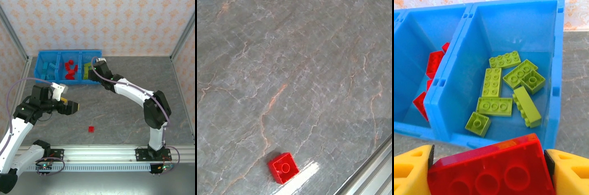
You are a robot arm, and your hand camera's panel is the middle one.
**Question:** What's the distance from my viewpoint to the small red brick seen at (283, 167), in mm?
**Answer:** approx. 318 mm

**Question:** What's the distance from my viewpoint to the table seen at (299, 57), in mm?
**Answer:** approx. 413 mm

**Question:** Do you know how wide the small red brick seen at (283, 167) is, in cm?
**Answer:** approx. 3.7 cm

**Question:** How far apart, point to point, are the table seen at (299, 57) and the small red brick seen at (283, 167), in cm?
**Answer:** approx. 19.5 cm

